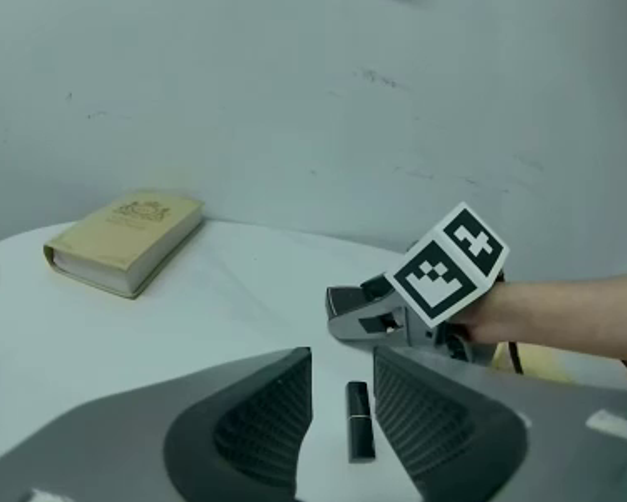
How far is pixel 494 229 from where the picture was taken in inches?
21.35

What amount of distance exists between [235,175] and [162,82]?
0.212 metres

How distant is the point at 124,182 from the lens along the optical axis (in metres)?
0.438

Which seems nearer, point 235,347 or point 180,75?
point 235,347

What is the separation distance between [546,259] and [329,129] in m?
0.797

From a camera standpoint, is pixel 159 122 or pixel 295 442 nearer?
pixel 295 442

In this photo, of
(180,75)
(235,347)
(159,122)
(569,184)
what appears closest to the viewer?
(235,347)

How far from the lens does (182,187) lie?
452 millimetres

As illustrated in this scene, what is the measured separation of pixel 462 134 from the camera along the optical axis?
0.418m

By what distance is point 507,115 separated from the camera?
0.393 meters

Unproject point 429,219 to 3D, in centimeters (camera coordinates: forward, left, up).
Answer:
(51.5, -25.6, 6.8)

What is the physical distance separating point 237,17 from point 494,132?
537 millimetres

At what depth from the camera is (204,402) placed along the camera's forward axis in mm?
68

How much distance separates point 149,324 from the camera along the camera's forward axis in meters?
0.268

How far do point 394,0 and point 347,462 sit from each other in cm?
61.9

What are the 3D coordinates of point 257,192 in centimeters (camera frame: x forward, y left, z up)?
(46.7, 10.7, 10.9)

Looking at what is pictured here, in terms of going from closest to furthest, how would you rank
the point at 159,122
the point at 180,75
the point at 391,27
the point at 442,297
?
the point at 442,297 → the point at 391,27 → the point at 180,75 → the point at 159,122

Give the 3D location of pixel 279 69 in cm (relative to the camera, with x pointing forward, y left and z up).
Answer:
(35.3, 6.3, 29.5)

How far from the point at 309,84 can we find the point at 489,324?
1.399 feet

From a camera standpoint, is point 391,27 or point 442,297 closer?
point 442,297

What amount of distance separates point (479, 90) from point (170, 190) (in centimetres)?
63.6

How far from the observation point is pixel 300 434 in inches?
4.17

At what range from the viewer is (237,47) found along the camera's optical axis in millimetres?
330
